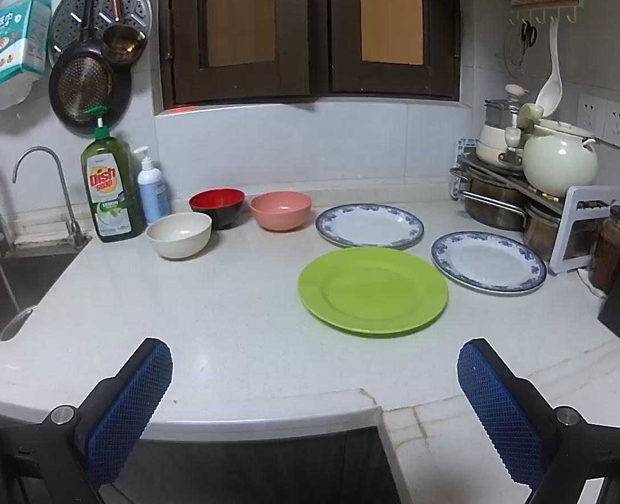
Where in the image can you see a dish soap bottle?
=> <111, 192>
